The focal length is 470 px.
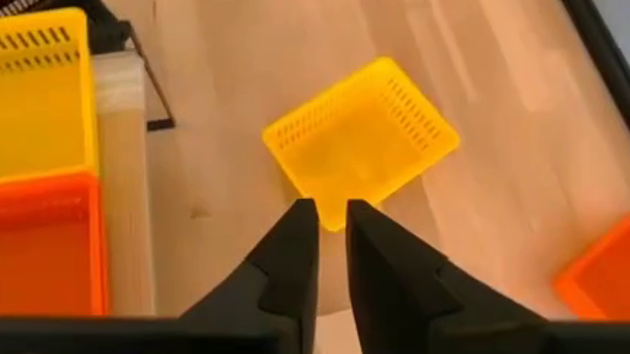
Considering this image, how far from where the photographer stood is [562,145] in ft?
1.703

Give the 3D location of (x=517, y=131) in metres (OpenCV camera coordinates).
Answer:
(0.220, -0.051, 0.520)

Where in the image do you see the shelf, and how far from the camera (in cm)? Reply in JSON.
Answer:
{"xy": [119, 134], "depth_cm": 33.0}

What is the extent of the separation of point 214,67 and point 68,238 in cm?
27.5

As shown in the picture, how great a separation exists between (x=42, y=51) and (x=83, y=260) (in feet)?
0.486

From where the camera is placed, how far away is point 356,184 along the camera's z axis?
48.3cm

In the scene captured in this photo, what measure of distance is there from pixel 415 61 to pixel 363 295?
483 millimetres

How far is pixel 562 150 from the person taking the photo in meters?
0.517

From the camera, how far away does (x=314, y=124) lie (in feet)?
1.562

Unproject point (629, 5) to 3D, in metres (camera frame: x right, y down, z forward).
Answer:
(1.036, -0.571, 1.558)

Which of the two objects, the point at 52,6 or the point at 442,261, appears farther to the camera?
the point at 52,6

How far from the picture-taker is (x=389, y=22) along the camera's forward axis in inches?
21.56

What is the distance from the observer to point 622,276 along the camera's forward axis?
1.567 feet

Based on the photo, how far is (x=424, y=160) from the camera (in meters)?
0.458

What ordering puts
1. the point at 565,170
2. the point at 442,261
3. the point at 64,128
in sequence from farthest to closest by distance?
the point at 565,170
the point at 64,128
the point at 442,261

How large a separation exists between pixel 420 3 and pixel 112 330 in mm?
589

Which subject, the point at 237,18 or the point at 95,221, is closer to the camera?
the point at 95,221

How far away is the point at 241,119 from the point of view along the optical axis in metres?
0.495
